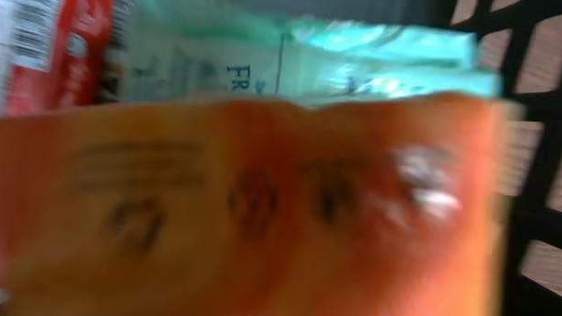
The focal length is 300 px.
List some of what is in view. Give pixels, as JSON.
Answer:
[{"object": "orange packet", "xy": [268, 201]}]

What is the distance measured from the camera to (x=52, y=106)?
0.109 m

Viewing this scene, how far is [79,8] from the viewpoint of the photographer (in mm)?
110

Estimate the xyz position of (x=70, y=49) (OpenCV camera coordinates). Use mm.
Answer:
(-77, -40, 109)

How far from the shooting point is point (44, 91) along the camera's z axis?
0.109 metres

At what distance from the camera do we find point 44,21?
0.108 metres

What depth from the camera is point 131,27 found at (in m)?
0.115

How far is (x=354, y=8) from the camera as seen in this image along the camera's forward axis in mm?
156

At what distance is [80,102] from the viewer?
112 millimetres

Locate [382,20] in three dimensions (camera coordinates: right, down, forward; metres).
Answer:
(0.054, -0.073, 0.157)

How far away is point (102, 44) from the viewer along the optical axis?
113 millimetres

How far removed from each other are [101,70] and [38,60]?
0.020 metres
